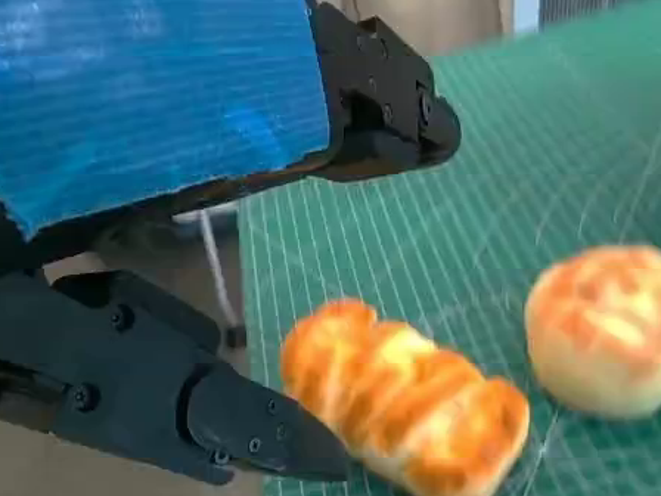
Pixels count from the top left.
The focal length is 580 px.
depth of the bread near <409, 405>
(Unit: cm) 21.8cm.
How wide is the bread near <409, 405>, so I know how far to open the claw in cm? 5.5cm.
What is the true length of the bread near <409, 405>, not its size in pixels in cm? 10.6cm.
